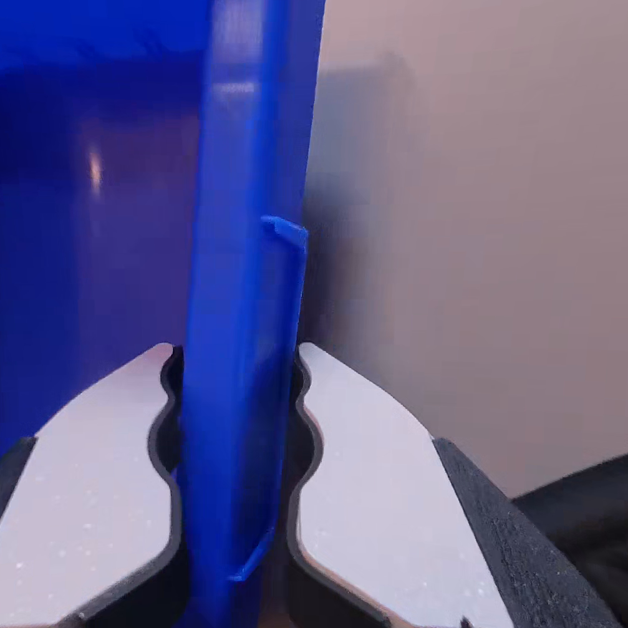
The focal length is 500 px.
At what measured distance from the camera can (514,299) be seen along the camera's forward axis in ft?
0.45

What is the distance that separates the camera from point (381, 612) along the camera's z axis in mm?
62

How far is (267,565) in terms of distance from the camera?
0.15 m

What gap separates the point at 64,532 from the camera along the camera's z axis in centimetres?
6.6

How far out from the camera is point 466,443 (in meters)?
0.14

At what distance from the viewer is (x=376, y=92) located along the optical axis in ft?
0.47

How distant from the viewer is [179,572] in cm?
6.8

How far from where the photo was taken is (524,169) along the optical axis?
0.14 meters

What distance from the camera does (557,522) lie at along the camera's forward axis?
0.12 metres
